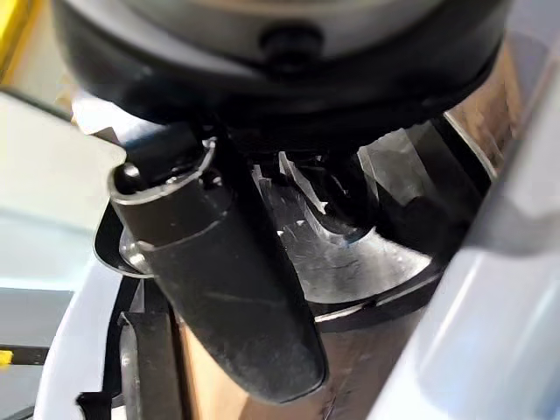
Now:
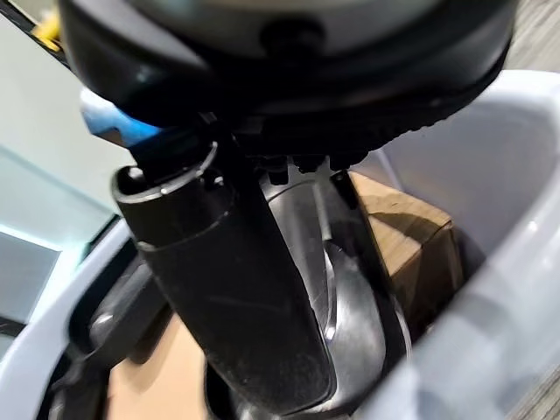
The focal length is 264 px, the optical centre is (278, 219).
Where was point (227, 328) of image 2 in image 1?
on the gripper
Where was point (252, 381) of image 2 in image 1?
on the gripper
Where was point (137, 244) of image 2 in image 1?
on the gripper
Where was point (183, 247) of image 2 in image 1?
on the gripper
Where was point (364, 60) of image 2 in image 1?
on the gripper
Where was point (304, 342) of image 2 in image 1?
on the gripper
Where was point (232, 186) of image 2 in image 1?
on the gripper
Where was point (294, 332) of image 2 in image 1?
on the gripper
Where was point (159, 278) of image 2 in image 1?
on the gripper
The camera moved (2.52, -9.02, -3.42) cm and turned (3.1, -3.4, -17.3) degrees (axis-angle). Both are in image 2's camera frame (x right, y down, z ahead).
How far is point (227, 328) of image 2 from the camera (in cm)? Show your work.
Match in image 1: it moves with the camera, so can't triangulate
Depth ~ 6.9 cm
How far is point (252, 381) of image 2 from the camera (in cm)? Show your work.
Match in image 1: it moves with the camera, so can't triangulate
Depth ~ 7.8 cm
